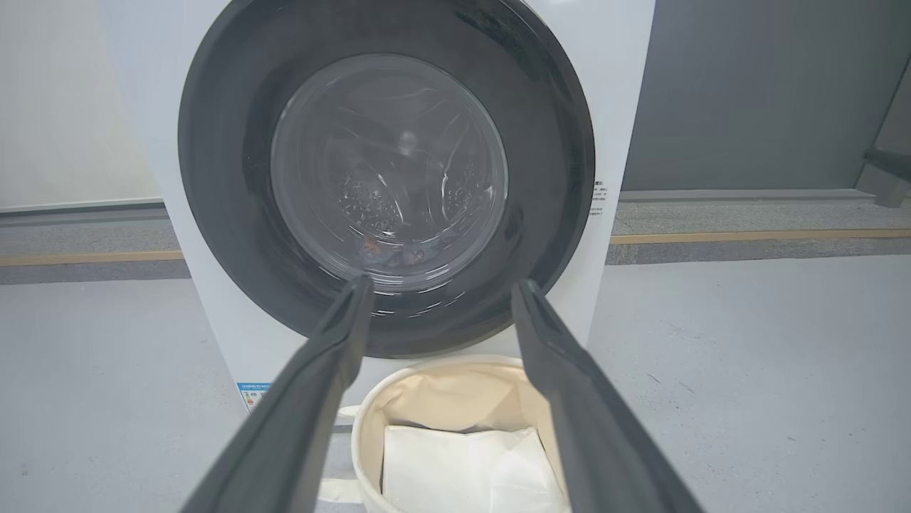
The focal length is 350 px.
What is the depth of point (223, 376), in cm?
86.4
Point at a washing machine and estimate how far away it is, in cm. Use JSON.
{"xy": [384, 137], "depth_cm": 47.1}
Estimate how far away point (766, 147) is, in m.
1.558
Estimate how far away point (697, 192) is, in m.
1.653
